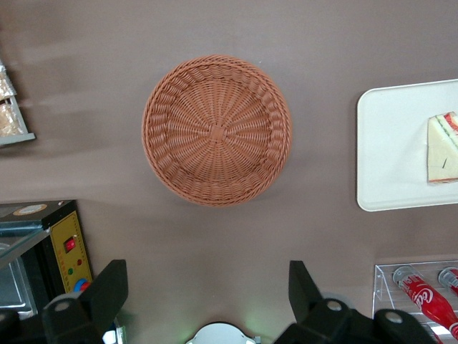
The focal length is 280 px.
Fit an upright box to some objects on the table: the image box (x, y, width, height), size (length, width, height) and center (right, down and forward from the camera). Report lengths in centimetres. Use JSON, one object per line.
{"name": "round wicker basket", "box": [142, 55, 149, 151], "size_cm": [28.3, 28.0, 5.9], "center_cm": [-2.4, -7.7, 56.6]}

